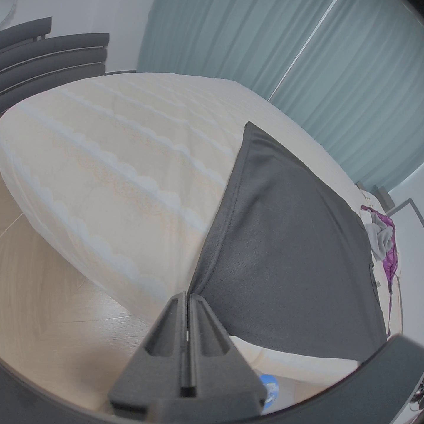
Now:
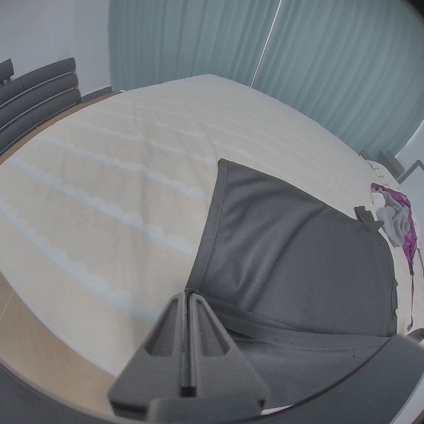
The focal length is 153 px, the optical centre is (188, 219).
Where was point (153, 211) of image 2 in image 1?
[197, 151]
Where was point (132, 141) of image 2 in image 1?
[177, 106]
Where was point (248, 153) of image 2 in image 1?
hidden
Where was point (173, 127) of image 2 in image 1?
[208, 107]
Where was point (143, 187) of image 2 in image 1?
[189, 135]
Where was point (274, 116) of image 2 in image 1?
[286, 128]
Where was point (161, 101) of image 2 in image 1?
[197, 88]
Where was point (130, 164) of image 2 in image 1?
[176, 119]
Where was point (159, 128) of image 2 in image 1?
[197, 105]
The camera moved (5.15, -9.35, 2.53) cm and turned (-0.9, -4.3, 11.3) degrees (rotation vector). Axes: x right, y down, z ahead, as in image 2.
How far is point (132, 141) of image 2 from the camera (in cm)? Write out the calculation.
Same point in image 1: (177, 106)
Lens distortion: too large to triangulate
Depth by eye ≈ 25.0 cm
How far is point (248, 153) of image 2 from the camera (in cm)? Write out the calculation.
Same point in image 1: hidden, so can't triangulate
Depth by eye ≈ 28.6 cm
